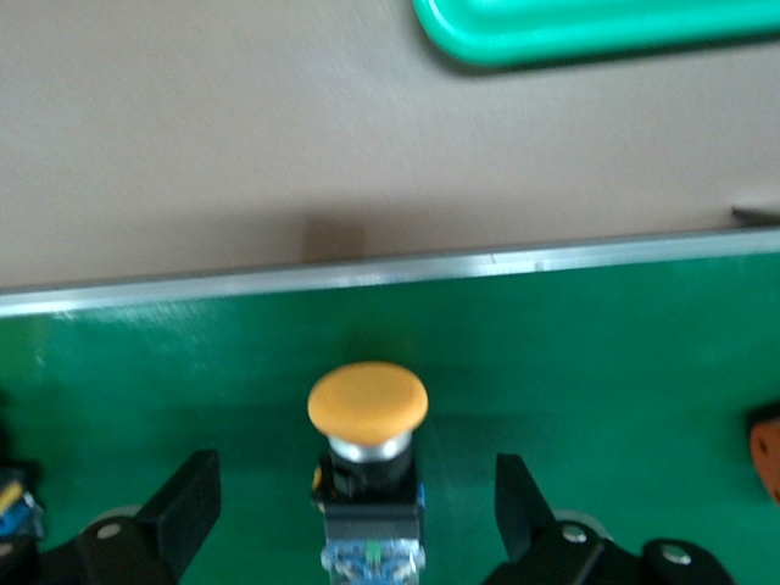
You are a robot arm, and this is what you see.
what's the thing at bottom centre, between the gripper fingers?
push-button switch with a yellow-orange cap
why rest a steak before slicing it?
Resting helps the meat keep more of its juices when you cut it.
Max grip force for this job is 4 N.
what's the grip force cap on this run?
4 N
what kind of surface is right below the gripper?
smooth green surface with a metal edge
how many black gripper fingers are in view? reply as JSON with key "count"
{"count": 2}
